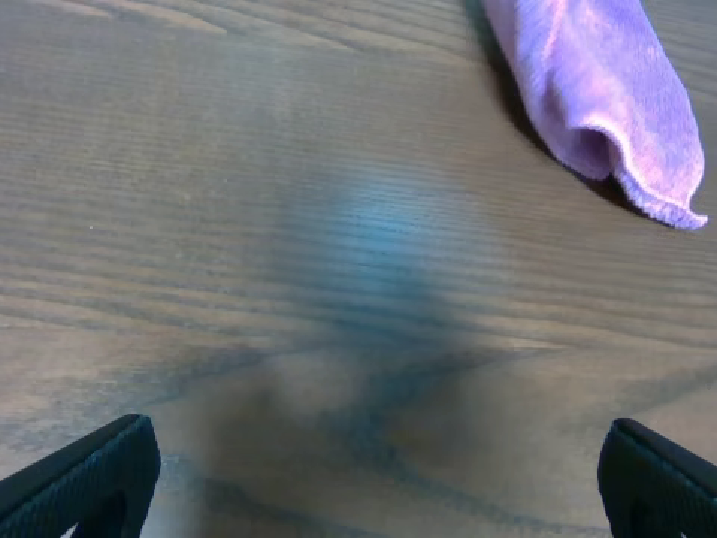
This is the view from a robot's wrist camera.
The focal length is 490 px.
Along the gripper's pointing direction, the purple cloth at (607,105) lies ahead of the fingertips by 20.3cm.
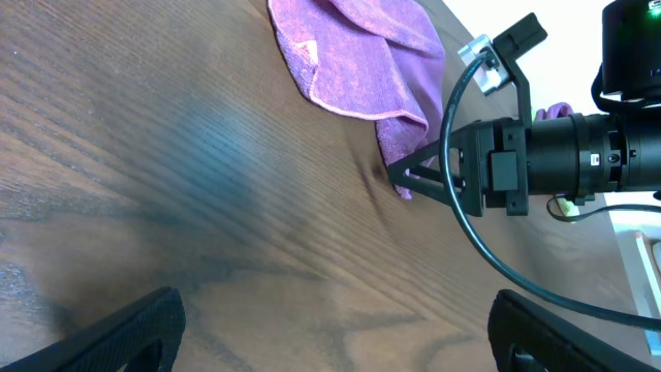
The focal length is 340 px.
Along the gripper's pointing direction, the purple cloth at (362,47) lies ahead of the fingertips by 29.6cm.
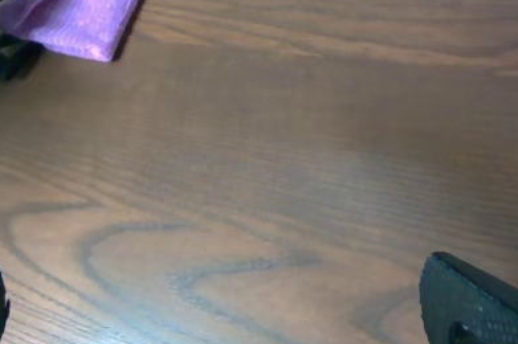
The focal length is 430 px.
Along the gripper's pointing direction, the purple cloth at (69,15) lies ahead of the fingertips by 40.0cm.
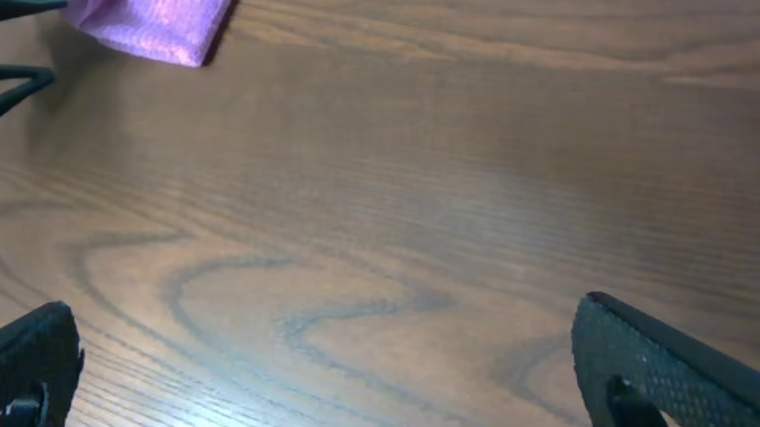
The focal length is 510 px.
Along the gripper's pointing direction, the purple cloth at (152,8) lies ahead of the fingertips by 40.0cm.
